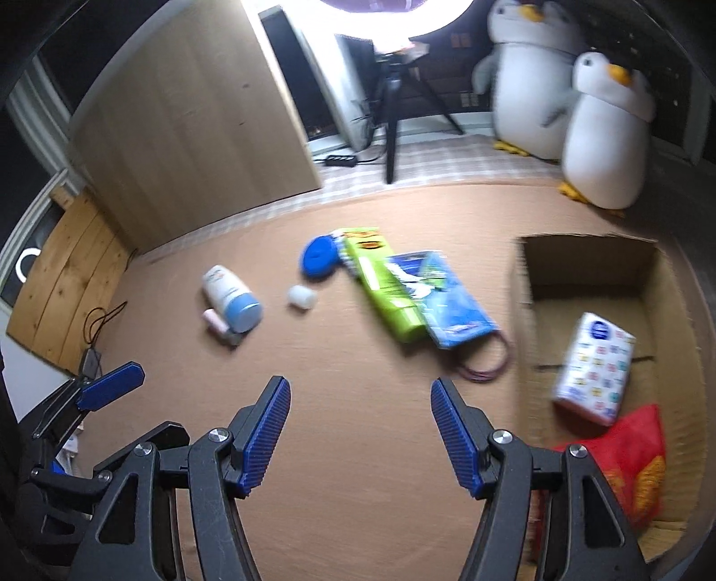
Check: the small pink tube at (217, 324) nearer than 0.7m to camera? (yes/no)

Yes

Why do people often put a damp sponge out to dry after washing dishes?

To limit germs and odors

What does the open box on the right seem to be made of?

Cardboard

Find out if the blue round case at (320, 257) is farther than 0.2m from the camera
(yes/no)

Yes

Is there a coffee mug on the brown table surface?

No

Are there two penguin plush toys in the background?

Yes, two penguins

For this image, is the small white cap at (301, 297) less than 0.56m away from the camera? (yes/no)

Yes

The light-blue cap at (245, 313) nearer to the lens than point (160, 456)? (yes/no)

No

